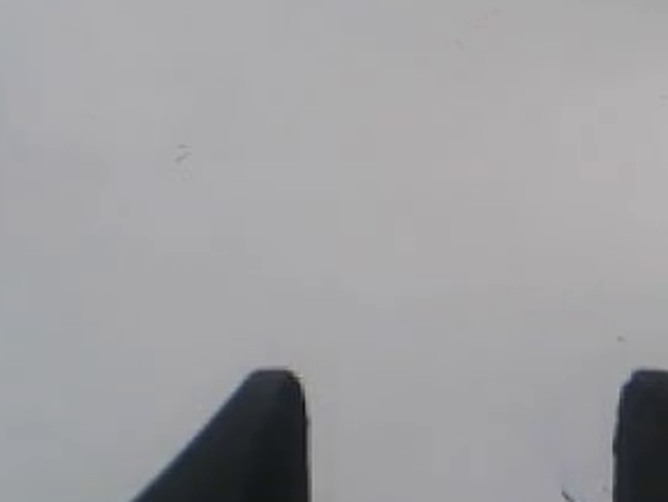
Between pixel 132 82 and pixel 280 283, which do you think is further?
pixel 132 82

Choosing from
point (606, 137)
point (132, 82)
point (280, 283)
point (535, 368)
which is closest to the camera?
point (535, 368)

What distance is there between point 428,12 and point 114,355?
0.331 m

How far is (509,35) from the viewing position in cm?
64.8

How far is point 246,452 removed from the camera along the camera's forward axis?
0.103 meters

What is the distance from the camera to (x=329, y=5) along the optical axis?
696 mm

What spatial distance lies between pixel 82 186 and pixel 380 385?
0.198 m

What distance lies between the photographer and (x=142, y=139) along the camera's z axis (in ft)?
1.876

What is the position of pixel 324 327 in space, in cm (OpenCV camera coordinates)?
(-0.3, 2.9, 44.7)

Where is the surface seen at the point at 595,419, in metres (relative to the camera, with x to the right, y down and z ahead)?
(0.091, 0.059, 0.395)

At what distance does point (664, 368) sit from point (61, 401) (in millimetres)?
208

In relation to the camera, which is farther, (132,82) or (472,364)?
(132,82)

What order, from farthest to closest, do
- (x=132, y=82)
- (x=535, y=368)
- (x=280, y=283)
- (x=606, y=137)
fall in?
(x=132, y=82)
(x=606, y=137)
(x=280, y=283)
(x=535, y=368)

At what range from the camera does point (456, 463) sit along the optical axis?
0.381 metres

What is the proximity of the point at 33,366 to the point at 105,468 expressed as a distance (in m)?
0.065

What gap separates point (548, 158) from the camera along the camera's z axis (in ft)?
1.772

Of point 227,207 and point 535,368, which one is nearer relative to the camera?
point 535,368

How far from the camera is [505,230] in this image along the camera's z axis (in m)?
0.494

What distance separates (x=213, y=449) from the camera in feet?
0.338

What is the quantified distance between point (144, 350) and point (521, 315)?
0.472 ft

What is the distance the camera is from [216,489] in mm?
95

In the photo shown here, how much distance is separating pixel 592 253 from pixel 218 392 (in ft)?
0.614

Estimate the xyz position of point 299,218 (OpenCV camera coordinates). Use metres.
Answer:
(-0.015, -0.015, 0.510)
